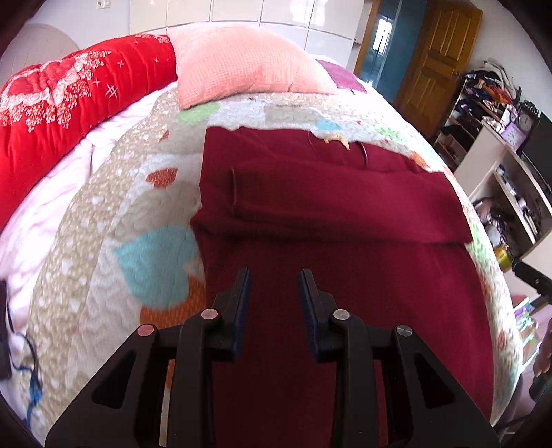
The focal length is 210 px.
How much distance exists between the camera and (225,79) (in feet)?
1.113

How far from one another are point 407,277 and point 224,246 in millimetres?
188

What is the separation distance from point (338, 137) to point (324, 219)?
8.29 inches

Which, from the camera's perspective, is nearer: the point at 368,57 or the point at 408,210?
the point at 408,210

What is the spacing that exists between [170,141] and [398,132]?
0.498 m

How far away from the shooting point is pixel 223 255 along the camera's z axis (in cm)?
18.0

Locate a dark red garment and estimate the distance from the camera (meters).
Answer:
(331, 221), 0.198 meters

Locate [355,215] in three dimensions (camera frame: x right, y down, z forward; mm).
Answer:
(84, -10, 206)

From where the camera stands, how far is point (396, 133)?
1.370 feet

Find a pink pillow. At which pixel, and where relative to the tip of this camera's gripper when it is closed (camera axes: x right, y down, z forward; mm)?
[238, 72], offset (-70, -342, 210)

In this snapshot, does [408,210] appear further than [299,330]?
Yes

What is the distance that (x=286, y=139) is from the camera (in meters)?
0.299

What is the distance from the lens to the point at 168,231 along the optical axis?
0.650 feet

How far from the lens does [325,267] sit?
18.6cm

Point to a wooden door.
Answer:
[438, 59]

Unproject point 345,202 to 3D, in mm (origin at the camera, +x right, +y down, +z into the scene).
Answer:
(76, -25, 217)

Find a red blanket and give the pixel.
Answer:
(69, 103)

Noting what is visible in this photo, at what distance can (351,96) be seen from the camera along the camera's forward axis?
525 mm

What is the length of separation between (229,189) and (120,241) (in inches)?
5.13

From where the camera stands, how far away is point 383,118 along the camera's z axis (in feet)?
1.528
